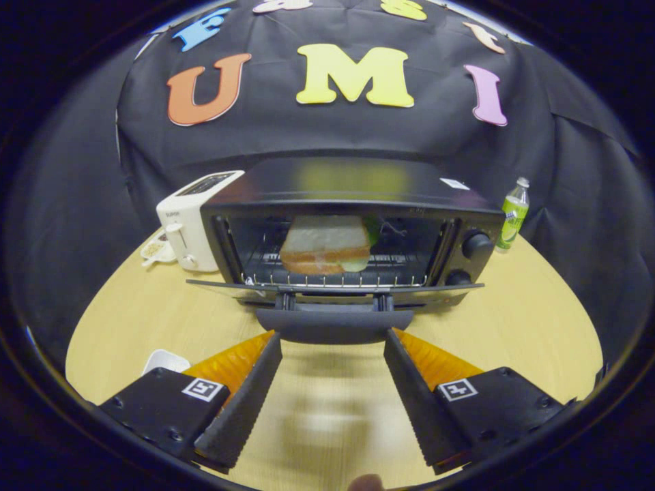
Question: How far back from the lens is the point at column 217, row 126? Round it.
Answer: Roughly 19 inches.

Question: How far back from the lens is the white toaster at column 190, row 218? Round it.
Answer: Roughly 11 inches.

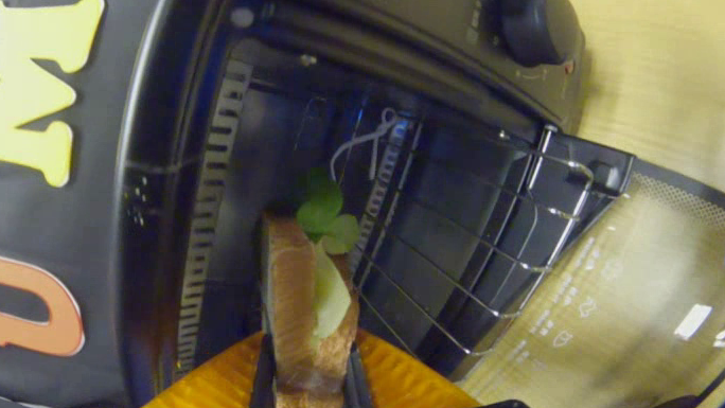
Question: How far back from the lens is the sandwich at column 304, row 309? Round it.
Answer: Roughly 5 inches.

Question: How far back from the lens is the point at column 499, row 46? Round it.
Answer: Roughly 4 inches.

